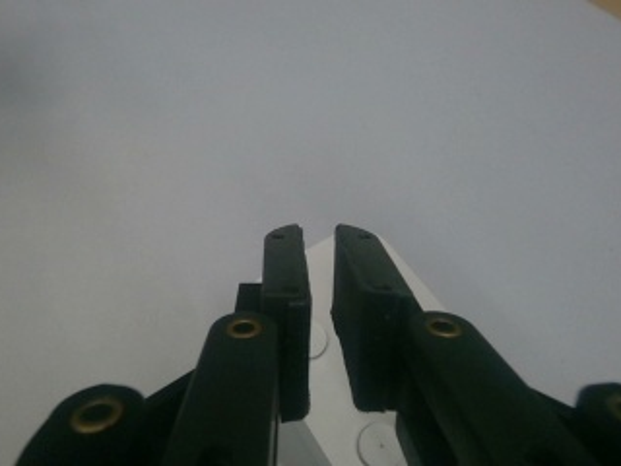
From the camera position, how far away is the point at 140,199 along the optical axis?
0.710 ft

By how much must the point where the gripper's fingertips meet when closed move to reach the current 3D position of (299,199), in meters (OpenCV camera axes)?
(-0.005, -0.024, 0.110)

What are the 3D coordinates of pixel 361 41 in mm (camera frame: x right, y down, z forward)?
(35, -132, 295)

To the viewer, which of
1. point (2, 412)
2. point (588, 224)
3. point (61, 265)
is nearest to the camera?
point (2, 412)

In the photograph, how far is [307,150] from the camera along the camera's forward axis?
0.790 ft

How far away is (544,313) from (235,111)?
0.194 meters

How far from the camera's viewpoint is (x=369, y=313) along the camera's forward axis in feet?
0.236

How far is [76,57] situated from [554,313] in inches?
12.53

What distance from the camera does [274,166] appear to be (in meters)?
0.233

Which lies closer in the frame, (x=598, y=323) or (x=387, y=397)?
(x=387, y=397)

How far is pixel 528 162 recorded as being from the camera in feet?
0.807

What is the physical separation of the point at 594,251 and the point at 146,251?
22.0 cm

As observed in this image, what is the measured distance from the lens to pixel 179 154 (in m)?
0.233

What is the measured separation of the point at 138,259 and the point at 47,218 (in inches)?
2.24

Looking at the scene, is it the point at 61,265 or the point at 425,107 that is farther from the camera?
the point at 425,107

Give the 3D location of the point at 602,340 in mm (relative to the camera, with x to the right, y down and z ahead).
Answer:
(127, 47, 195)

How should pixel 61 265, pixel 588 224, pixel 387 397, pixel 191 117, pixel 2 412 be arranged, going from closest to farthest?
pixel 387 397
pixel 2 412
pixel 61 265
pixel 588 224
pixel 191 117

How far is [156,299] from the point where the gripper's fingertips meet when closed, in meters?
0.106

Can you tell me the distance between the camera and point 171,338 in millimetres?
180

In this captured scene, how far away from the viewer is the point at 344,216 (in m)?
0.219

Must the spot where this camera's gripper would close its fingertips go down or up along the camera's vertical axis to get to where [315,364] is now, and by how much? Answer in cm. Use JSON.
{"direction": "down", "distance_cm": 4.0}

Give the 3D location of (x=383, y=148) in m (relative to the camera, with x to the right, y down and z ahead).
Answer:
(0.041, -0.048, 0.245)

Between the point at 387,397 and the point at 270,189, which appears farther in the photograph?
the point at 270,189

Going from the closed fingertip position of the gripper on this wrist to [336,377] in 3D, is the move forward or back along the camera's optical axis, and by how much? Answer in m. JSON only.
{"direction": "forward", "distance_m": 0.034}

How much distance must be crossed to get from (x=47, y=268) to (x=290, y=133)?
148 mm

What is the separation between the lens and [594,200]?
234 millimetres

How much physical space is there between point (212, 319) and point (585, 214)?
0.196m
